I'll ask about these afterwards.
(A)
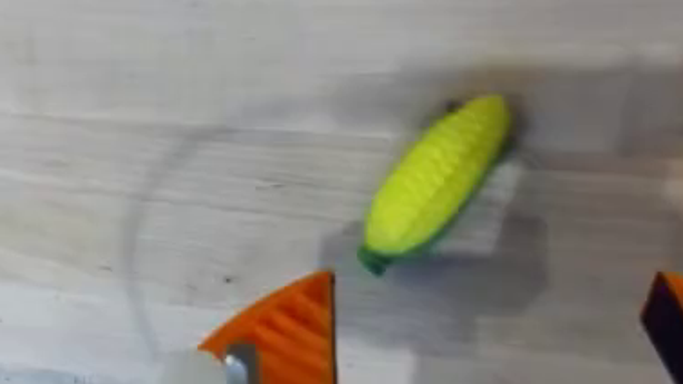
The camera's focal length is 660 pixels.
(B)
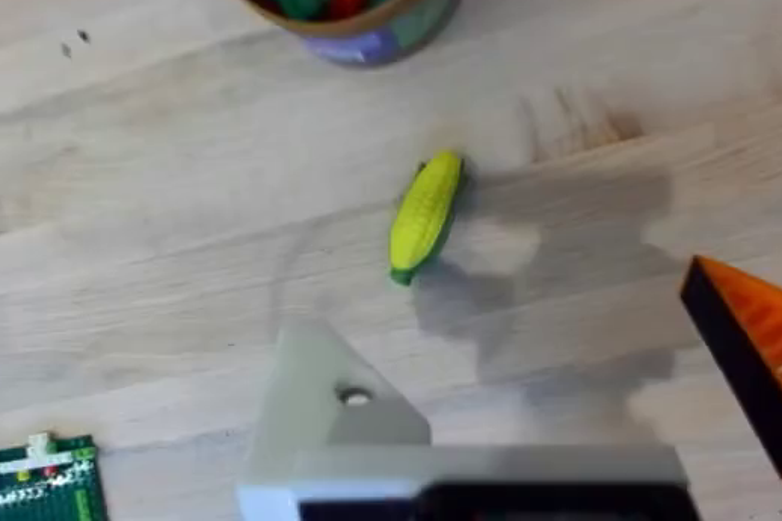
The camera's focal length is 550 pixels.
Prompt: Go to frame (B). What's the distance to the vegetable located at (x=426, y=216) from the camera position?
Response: 35.2cm

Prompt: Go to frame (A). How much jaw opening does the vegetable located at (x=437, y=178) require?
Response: 3.5cm

